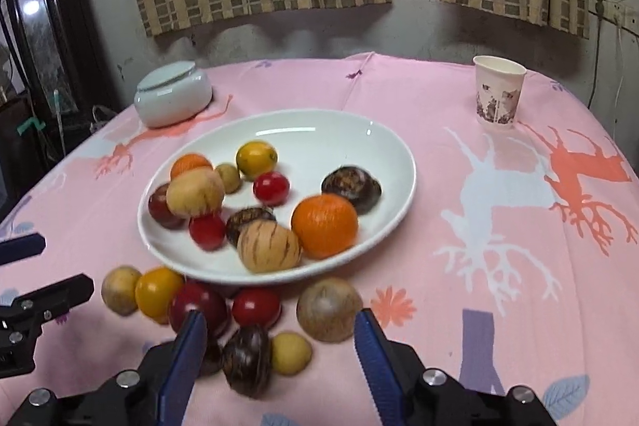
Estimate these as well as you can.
Since the paper cup won't move, the white plate seen at (313, 143) must go to the right in the image to meet it.
The displacement taking the paper cup seen at (500, 77) to the small red tomato seen at (273, 185), expressed in the camera's left/right, up/down and forward/back, is 25.8 cm left, 13.8 cm down and 0.3 cm forward.
Vertical direction of the paper cup from the white plate seen at (313, 143) in the frame: up
